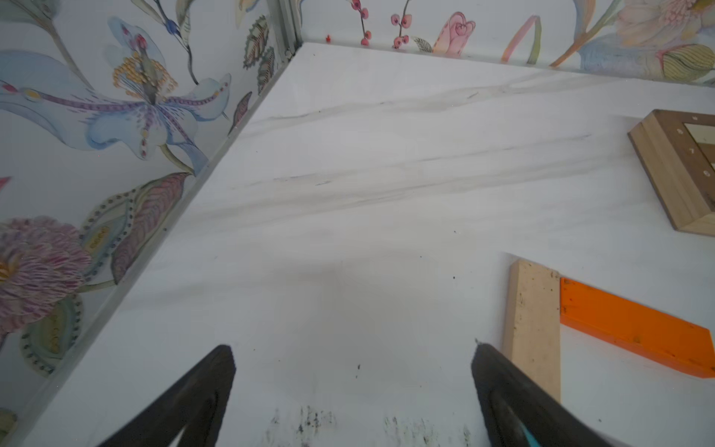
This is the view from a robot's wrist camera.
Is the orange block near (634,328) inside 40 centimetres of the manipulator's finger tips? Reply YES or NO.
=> YES.
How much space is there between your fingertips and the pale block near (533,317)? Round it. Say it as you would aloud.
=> Fifteen centimetres.
